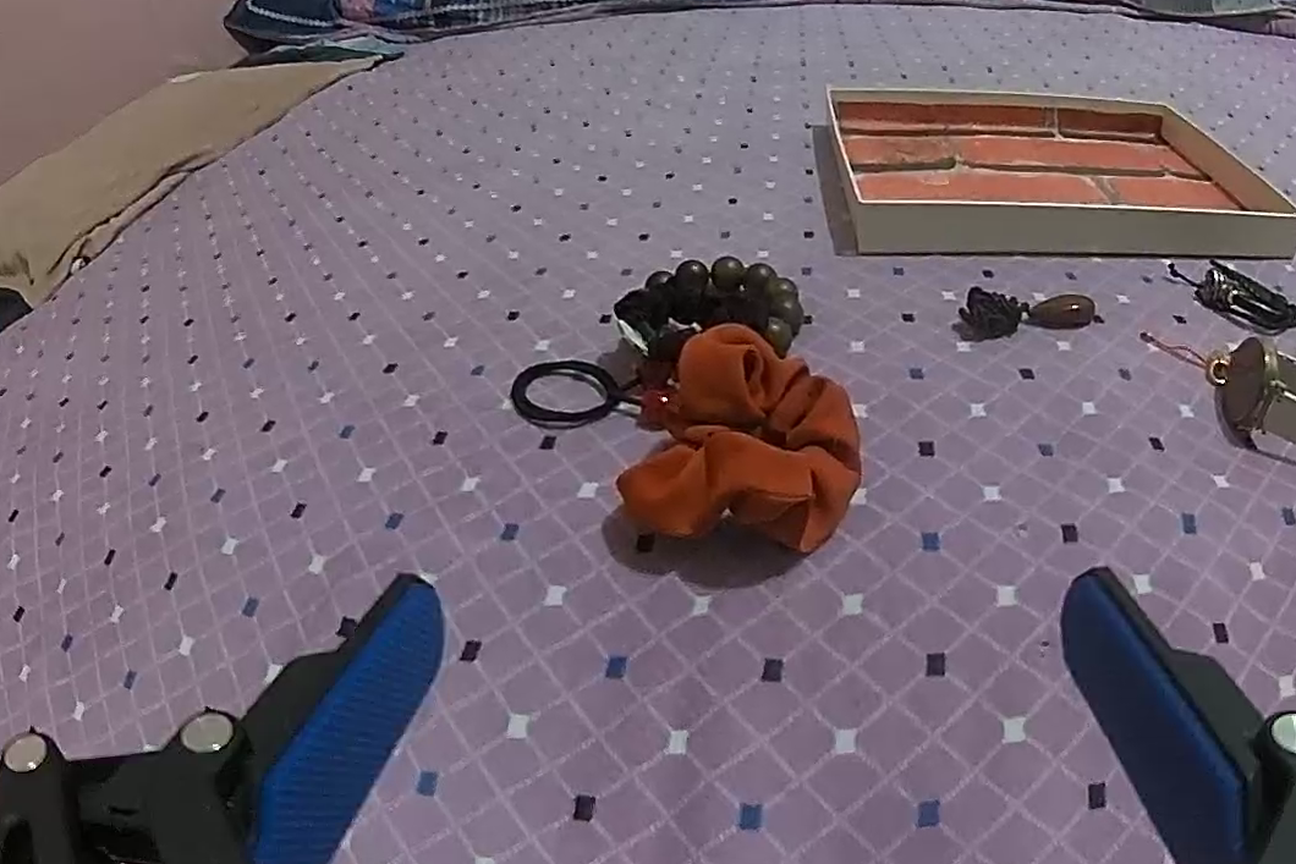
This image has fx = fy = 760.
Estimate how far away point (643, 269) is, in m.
0.449
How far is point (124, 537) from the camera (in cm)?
26.6
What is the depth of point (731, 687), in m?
0.227
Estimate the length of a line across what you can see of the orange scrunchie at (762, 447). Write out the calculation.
True size ≈ 7.8 cm
Edge pixels: (666, 413), (850, 503)
Apparent size = √((850 - 666)² + (503 - 413)²) = 205 px
